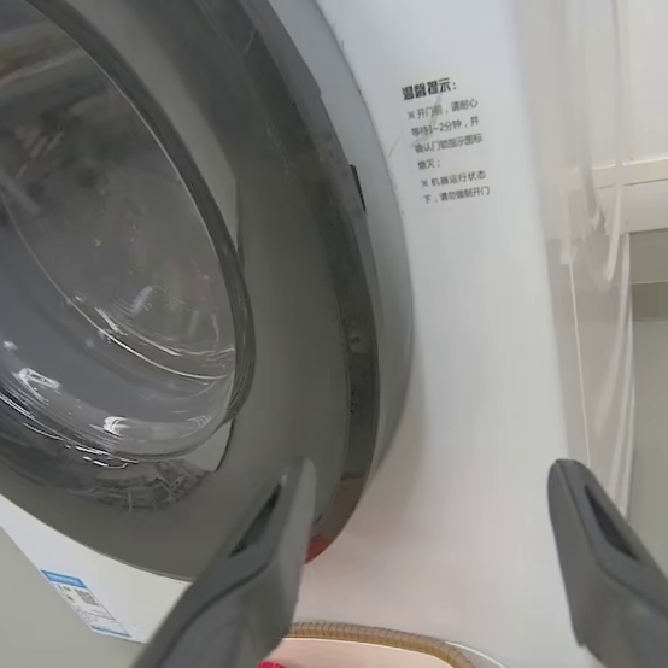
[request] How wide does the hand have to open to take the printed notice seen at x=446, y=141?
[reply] about 3.1 centimetres
